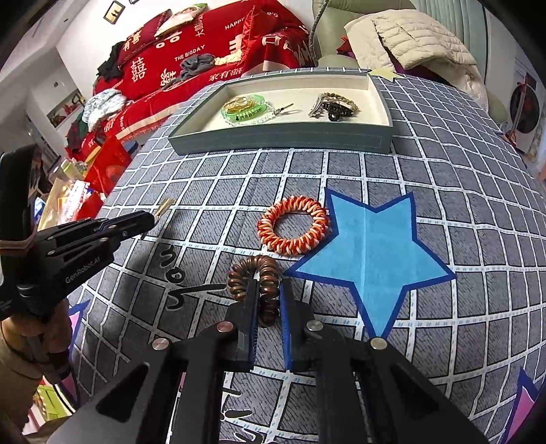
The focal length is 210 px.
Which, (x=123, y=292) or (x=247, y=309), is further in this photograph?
(x=123, y=292)

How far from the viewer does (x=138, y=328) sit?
152 mm

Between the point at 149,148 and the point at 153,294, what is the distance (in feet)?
1.01

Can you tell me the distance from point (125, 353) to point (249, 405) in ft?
0.42

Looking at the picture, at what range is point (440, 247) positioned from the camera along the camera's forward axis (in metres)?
0.13

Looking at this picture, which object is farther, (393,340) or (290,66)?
(290,66)

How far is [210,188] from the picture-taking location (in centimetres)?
22.3

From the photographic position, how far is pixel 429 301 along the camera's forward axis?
0.11 meters

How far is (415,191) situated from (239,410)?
0.23 m

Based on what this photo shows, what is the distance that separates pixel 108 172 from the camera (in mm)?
479

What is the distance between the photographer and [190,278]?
16.8cm

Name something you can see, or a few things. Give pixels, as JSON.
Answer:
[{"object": "brown coil hair tie", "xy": [269, 282]}]

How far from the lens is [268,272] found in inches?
5.44

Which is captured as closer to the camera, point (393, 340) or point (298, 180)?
point (393, 340)

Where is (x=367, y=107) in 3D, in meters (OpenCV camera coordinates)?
(0.150, -0.189, 0.249)

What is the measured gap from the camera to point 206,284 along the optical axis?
161 mm

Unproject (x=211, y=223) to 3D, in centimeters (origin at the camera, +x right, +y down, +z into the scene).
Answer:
(-5.3, -0.9, 19.5)

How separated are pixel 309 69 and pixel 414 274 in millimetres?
500
